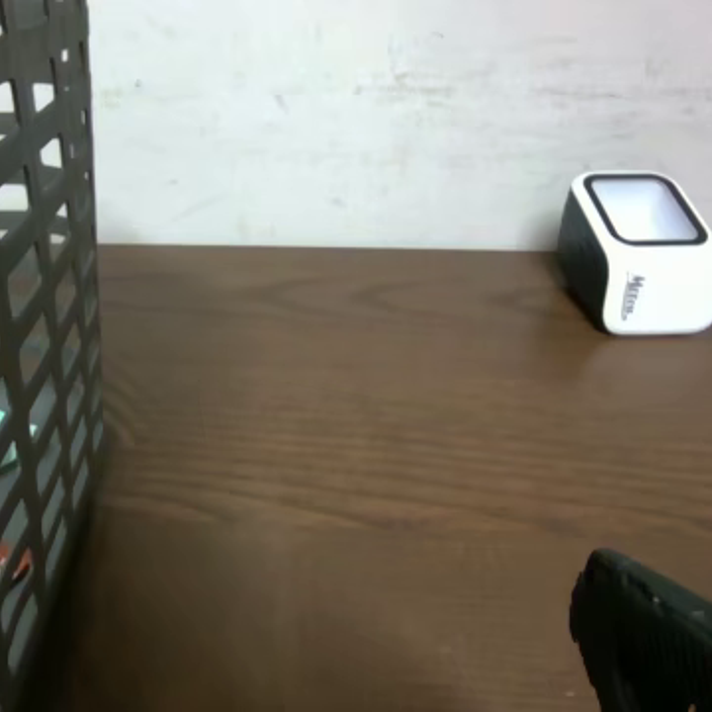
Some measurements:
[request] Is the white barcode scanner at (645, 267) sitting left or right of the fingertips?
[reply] right
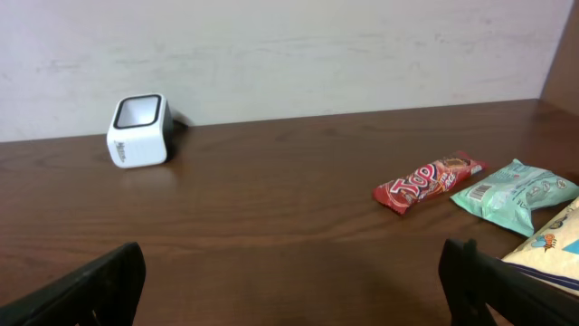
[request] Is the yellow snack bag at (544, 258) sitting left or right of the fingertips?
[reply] right
